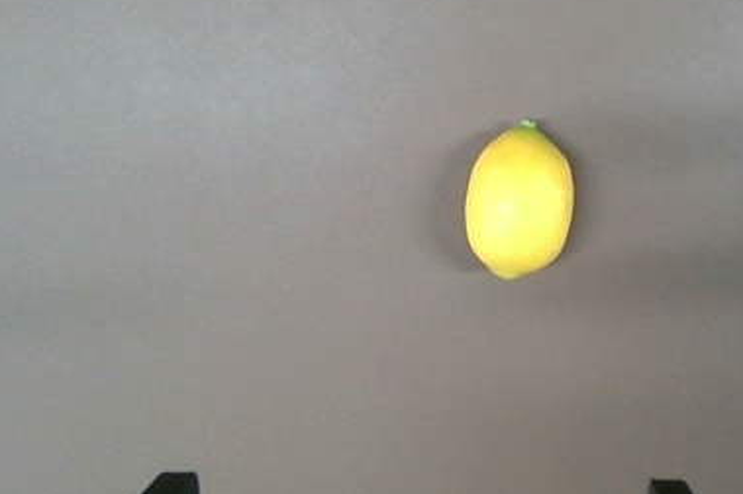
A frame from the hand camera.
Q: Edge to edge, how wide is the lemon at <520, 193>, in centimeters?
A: 6.1 centimeters
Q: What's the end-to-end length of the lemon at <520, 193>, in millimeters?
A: 88 millimeters
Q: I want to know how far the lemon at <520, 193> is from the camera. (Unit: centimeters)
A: 42.9 centimeters
